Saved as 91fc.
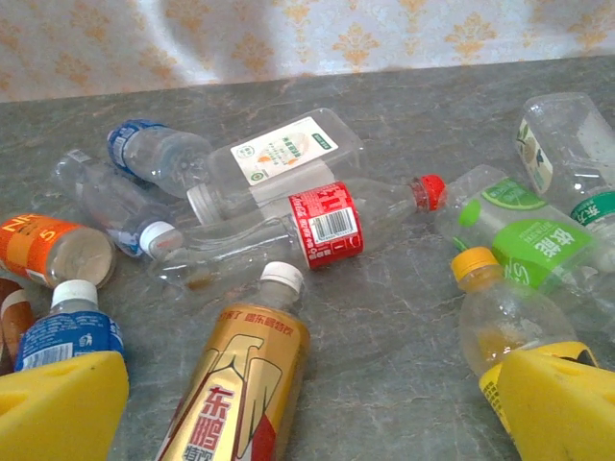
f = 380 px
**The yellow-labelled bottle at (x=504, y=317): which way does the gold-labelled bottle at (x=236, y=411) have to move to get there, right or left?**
right

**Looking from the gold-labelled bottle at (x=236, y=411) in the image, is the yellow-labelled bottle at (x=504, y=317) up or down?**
up

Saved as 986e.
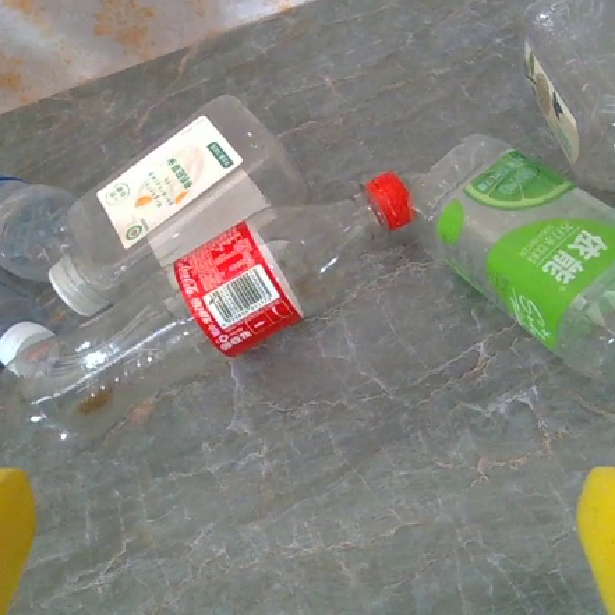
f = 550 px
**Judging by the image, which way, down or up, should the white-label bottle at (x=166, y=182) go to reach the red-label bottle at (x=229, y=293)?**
down

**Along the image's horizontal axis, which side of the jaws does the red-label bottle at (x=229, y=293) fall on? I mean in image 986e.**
left

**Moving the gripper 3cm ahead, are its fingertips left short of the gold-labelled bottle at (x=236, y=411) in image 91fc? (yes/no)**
Yes

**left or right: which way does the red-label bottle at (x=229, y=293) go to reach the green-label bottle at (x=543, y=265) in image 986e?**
right

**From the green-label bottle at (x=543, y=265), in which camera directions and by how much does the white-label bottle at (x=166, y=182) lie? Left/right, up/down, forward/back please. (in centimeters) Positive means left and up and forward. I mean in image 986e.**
+18.3, +5.5, +11.1

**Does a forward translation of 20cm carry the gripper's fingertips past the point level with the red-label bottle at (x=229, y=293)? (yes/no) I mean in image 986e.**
Yes

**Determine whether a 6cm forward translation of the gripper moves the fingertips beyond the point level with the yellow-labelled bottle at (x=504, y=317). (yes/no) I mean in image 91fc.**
No

